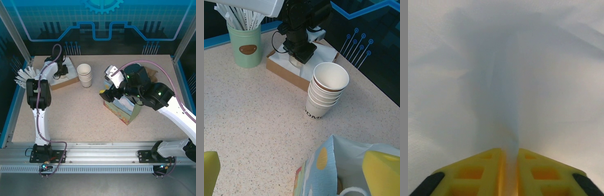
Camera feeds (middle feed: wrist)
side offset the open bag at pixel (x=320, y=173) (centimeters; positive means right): 4
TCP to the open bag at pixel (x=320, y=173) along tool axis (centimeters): 7
